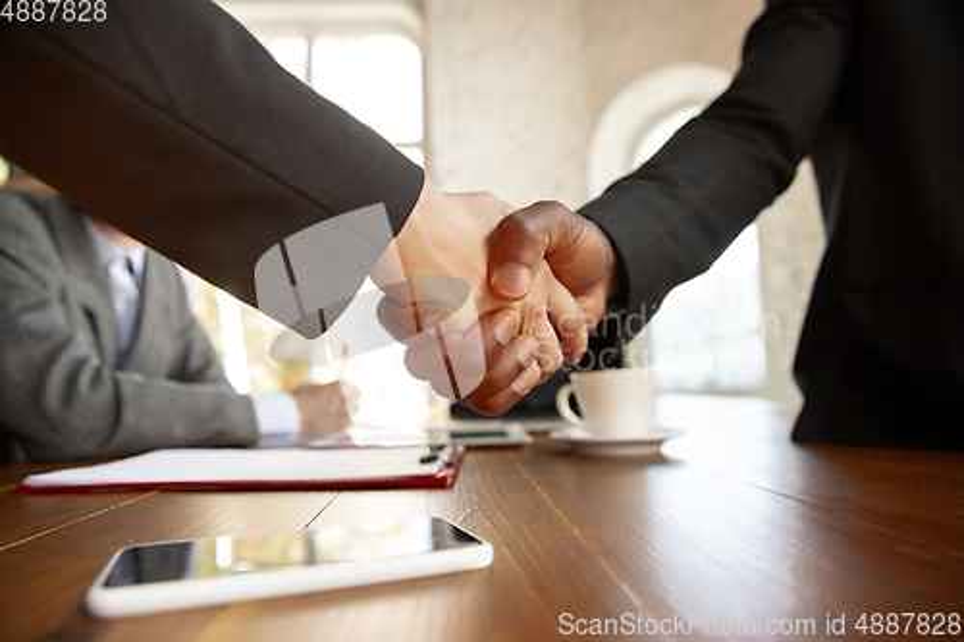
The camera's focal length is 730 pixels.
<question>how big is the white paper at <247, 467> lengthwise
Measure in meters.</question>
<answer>The longest side of the white paper at <247, 467> is approximately 0.319 meters.</answer>
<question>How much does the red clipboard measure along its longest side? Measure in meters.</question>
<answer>Physically, the red clipboard is about 0.322 meters in length.</answer>
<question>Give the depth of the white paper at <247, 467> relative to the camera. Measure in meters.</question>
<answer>The photo places the white paper at <247, 467> at a depth of 0.564 meters.</answer>
